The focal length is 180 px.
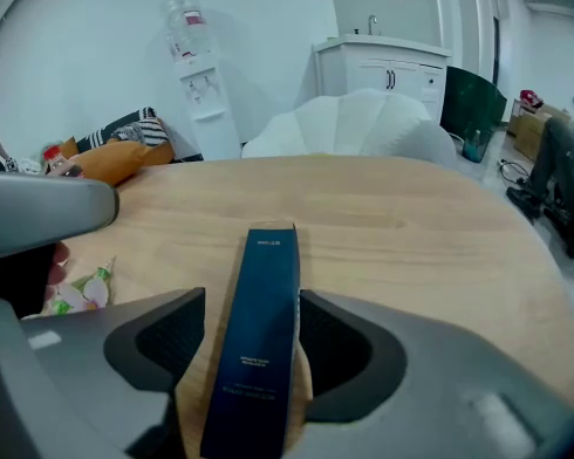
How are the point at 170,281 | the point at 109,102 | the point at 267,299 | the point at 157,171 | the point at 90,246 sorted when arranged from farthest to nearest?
the point at 109,102 → the point at 157,171 → the point at 90,246 → the point at 170,281 → the point at 267,299

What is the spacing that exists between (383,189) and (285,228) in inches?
5.77

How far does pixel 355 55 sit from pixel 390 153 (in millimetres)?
690

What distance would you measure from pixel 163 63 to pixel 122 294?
1623 millimetres

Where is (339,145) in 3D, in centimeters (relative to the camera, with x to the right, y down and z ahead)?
(26.7, -40.0, 81.0)

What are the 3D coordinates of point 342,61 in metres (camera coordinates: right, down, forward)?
(0.381, -0.964, 0.777)

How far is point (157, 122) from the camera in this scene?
0.981 meters

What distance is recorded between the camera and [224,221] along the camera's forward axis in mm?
196

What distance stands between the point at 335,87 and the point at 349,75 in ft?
0.555

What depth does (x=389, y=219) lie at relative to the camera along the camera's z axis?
7.04 inches

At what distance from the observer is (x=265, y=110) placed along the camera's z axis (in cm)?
125.4

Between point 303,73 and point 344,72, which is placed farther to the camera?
point 303,73

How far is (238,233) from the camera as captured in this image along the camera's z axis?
0.595ft

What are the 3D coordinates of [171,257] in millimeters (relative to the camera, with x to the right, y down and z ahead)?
(-120, 33, 163)

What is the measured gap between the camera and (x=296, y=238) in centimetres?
15.7

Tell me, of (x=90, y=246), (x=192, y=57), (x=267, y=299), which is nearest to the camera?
(x=267, y=299)

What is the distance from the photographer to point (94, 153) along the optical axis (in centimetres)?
23.6

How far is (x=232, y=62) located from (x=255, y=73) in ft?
0.650

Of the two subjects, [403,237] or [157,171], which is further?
[157,171]

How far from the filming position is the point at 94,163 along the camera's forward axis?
232 mm

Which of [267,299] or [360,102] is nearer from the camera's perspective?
[267,299]

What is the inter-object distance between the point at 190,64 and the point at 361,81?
41.54 inches

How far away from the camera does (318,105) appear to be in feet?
2.659
